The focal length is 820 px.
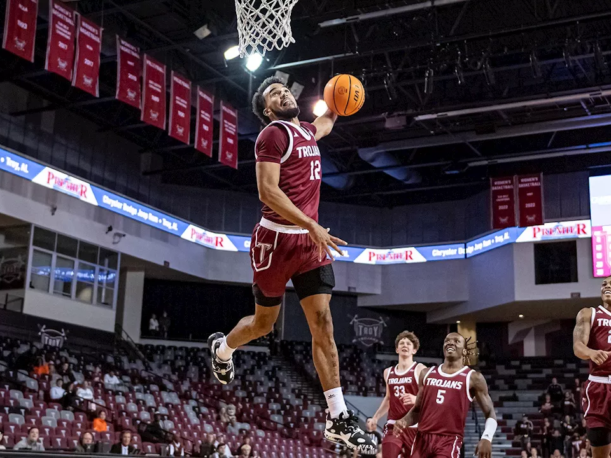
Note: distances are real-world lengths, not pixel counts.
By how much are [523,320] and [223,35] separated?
19730mm

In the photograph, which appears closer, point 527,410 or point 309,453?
point 309,453

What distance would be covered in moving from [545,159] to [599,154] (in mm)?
1862

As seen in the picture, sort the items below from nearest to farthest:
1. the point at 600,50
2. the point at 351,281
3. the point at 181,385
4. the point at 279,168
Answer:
1. the point at 279,168
2. the point at 600,50
3. the point at 181,385
4. the point at 351,281

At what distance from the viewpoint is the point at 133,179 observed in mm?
29724

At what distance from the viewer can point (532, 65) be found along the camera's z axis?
21445 mm

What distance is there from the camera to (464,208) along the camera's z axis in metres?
34.2

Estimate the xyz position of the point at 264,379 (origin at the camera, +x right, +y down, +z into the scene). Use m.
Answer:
(-1.41, 5.16, 28.31)

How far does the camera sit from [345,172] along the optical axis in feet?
98.4

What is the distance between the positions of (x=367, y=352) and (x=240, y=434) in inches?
513

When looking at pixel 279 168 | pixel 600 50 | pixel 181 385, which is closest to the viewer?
pixel 279 168

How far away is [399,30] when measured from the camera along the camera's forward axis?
869 inches

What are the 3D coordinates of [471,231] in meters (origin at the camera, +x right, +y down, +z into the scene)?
(6.76, 0.09, 33.48)

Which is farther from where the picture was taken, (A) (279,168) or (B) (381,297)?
(B) (381,297)

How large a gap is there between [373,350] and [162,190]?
10890 mm

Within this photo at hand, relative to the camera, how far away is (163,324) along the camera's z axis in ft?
102

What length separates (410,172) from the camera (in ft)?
105

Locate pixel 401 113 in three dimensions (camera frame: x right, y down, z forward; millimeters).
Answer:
(2811, -3366, 23985)

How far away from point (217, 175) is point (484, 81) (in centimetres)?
1182

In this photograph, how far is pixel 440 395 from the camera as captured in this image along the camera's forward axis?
8181 mm

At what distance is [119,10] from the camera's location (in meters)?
20.6

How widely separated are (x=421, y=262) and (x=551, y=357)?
256 inches

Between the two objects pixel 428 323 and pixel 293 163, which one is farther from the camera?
pixel 428 323
